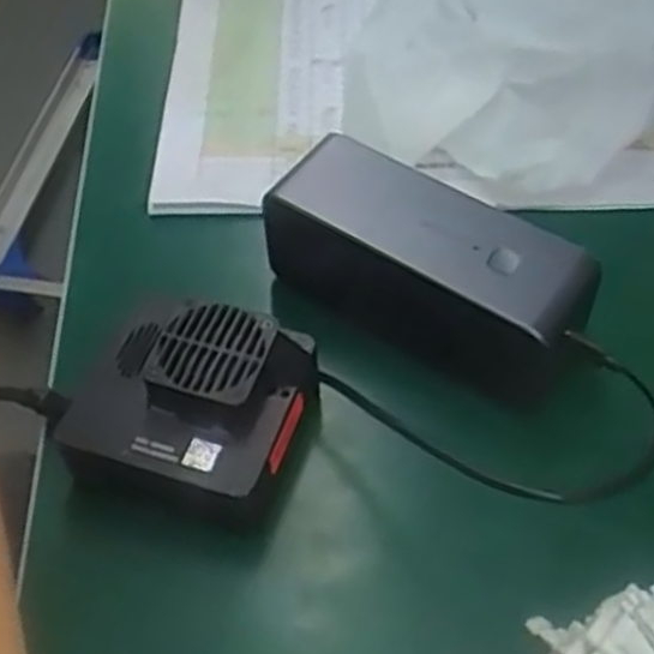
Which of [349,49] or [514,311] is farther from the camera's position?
[349,49]

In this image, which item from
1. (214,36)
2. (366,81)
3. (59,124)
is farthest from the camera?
(59,124)

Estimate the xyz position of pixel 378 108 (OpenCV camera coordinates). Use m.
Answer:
(0.026, -0.108, 0.458)

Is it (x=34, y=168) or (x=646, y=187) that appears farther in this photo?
(x=34, y=168)

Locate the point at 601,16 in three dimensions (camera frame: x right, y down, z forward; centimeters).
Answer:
(14.7, -16.6, 48.7)

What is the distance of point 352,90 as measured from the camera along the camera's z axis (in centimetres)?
46.9

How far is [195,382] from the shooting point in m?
0.336

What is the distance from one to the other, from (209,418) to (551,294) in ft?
0.427

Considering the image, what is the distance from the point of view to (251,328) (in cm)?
34.0

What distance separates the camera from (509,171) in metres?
0.410

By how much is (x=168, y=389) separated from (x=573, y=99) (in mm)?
228

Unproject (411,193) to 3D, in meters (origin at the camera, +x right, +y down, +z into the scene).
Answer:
(0.033, -0.053, 0.368)

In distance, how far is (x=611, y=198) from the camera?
420 millimetres

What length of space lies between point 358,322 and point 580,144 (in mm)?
135

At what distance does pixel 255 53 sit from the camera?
0.505 meters

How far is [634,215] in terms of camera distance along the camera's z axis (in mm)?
428

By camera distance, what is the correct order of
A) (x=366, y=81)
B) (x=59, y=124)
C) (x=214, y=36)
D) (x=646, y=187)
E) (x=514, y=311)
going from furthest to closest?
(x=59, y=124) > (x=214, y=36) > (x=366, y=81) > (x=646, y=187) > (x=514, y=311)

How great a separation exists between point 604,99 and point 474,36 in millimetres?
67

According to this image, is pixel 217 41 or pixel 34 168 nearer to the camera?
pixel 217 41

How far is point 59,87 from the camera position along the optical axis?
5.125ft

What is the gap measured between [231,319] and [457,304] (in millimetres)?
84

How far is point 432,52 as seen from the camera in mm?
440

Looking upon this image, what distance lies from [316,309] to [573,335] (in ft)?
0.374
